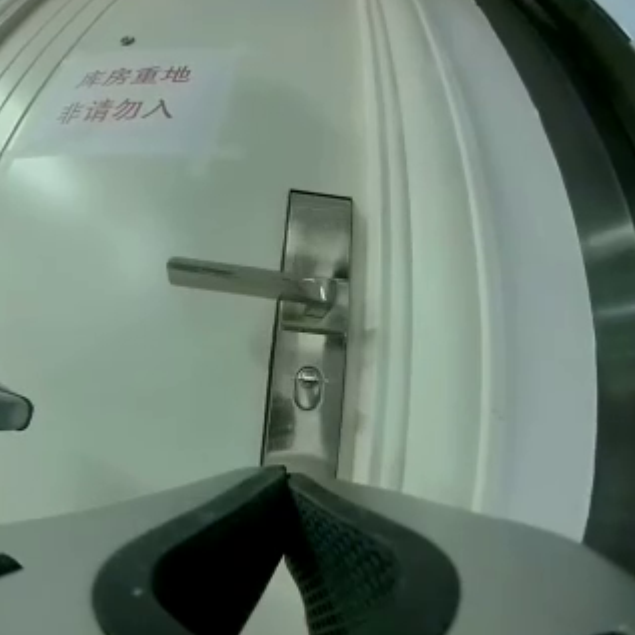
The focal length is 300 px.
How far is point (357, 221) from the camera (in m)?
0.30
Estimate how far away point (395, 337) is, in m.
0.25
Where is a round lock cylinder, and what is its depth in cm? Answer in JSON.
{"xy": [311, 389], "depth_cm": 25.8}
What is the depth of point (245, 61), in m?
0.35
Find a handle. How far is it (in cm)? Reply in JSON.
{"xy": [241, 281], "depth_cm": 21.9}
